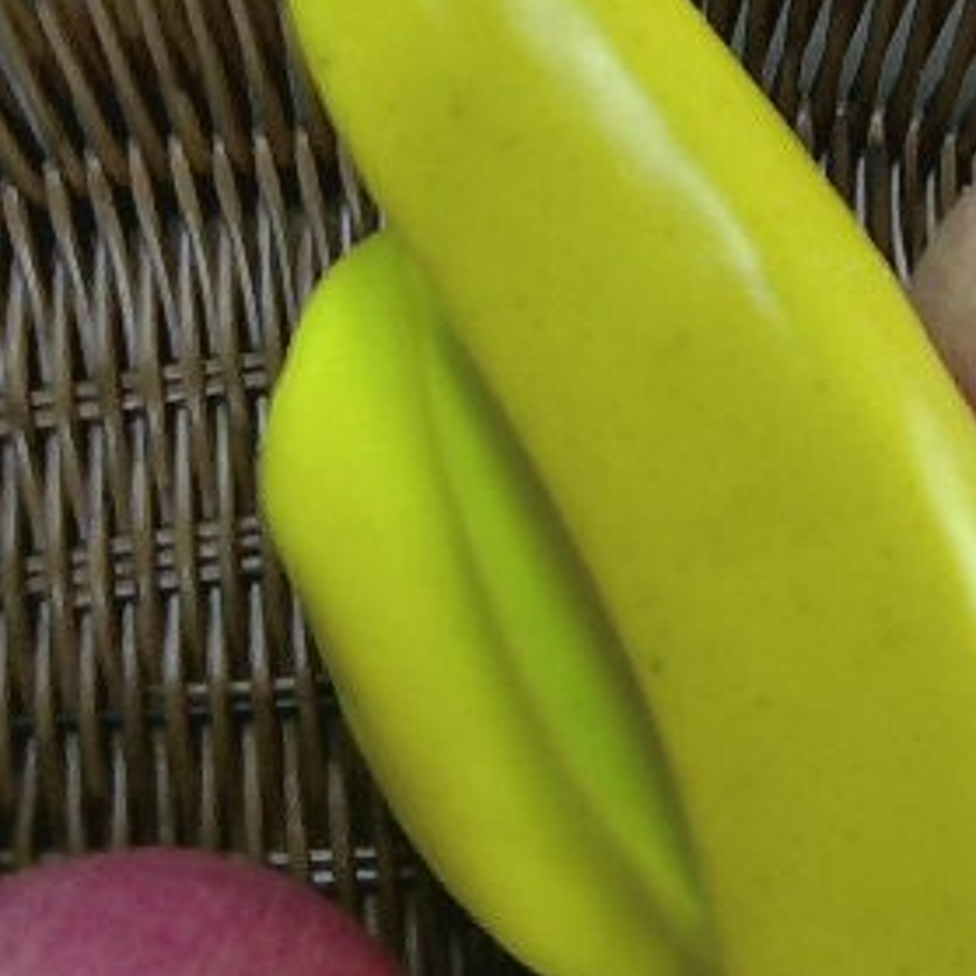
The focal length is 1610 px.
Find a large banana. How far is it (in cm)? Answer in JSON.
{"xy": [711, 372], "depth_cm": 14.5}
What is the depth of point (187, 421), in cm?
22.7
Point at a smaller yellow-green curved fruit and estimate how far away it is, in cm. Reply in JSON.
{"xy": [501, 736], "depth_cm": 17.4}
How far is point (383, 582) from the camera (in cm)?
17.7
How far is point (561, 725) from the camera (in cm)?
16.7
